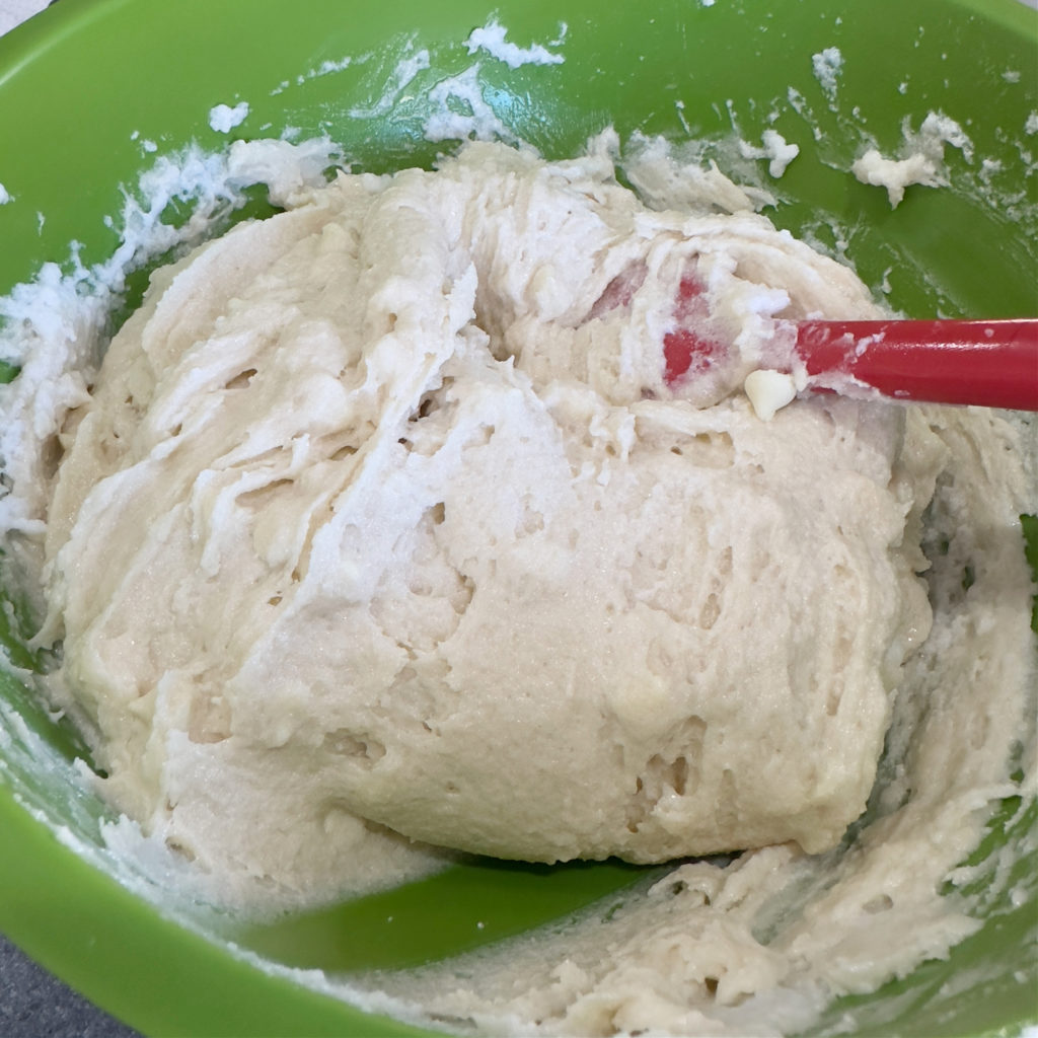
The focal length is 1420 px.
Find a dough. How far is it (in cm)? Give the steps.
Location: (478, 536)
Opposite edges: (49, 530), (914, 543)
Apparent size = √((914 - 49)² + (543 - 530)²) = 865 px
True size ≈ 18.8 cm
Depth = focal length · true size / apparent size = 1420 · 18.8 / 865 = 30.9 cm
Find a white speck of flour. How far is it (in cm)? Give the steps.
Location: (510, 50)
Opposite edges: (468, 38), (565, 59)
Apparent size = √((565 - 468)² + (59 - 38)²) = 99 px
True size ≈ 2.5 cm
Depth = focal length · true size / apparent size = 1420 · 2.5 / 99 = 35.9 cm
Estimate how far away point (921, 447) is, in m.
0.342
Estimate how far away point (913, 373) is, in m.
0.298
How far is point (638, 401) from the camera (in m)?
0.325
